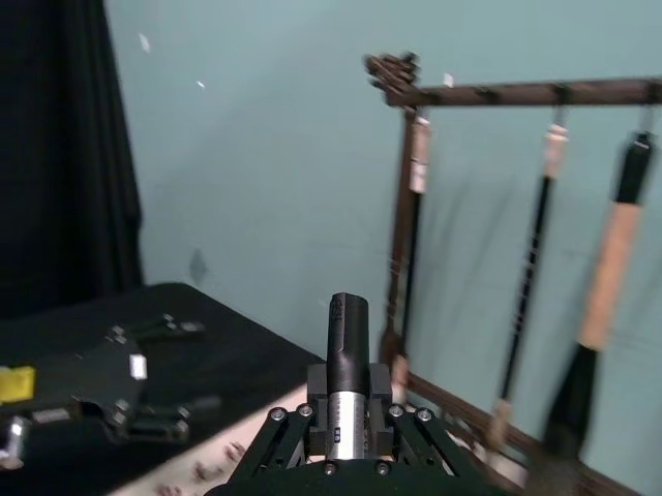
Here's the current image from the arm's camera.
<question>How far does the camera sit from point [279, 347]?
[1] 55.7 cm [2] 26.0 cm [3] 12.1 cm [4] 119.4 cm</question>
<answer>[1]</answer>
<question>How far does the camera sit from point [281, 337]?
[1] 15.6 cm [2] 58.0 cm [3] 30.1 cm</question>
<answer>[2]</answer>
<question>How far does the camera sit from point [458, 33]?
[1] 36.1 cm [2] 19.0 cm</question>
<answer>[1]</answer>
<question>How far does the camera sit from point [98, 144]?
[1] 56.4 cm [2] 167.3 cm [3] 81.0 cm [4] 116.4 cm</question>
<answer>[3]</answer>
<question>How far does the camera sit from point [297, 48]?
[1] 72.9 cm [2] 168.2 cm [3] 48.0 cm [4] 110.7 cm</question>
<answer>[3]</answer>
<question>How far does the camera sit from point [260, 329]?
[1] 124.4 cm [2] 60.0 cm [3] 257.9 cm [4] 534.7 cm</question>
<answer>[2]</answer>
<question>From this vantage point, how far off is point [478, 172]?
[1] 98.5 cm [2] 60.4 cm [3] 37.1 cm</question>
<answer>[3]</answer>
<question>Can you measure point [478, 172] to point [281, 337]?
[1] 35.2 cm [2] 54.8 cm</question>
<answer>[1]</answer>
